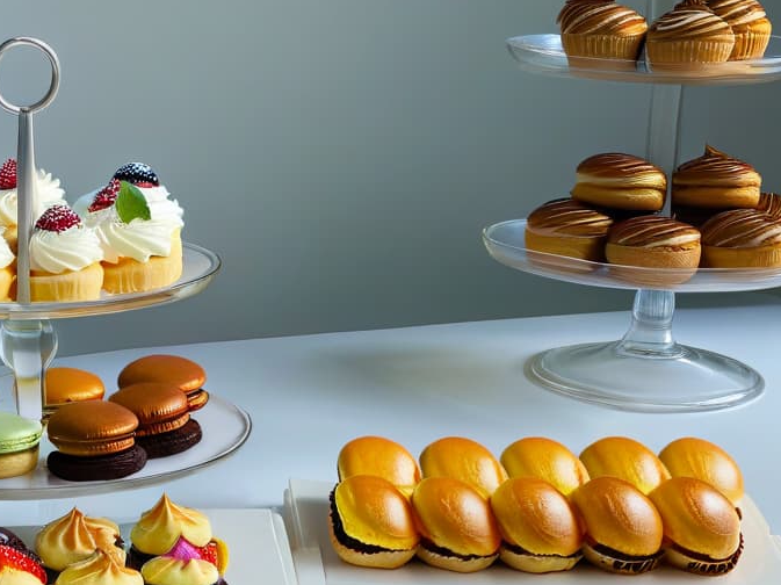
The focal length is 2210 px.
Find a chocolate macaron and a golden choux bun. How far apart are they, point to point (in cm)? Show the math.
Chocolate macaron: at (94, 442), depth ~ 116.4 cm
Golden choux bun: at (373, 522), depth ~ 121.1 cm
Difference across the image ~ 15.6 cm
Depth difference = 121.1 - 116.4 = 4.7 cm
Total distance = sqrt(difference across the image**2 + depth difference**2) = sqrt(15.6**2 + 4.7**2) = 16.3 cm
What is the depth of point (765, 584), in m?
1.200
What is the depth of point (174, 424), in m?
1.211
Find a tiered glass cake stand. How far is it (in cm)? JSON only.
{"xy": [27, 352], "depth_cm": 122.5}
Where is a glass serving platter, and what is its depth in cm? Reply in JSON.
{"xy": [37, 481], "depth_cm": 116.6}
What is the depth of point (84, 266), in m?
1.176
